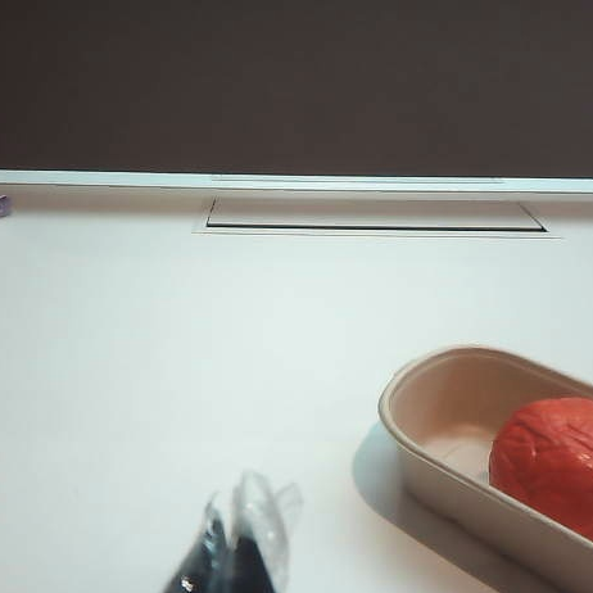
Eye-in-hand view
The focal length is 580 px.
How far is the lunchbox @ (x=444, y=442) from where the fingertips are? 27 centimeters
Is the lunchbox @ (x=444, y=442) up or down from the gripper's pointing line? down
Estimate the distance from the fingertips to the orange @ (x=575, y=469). 19 centimeters
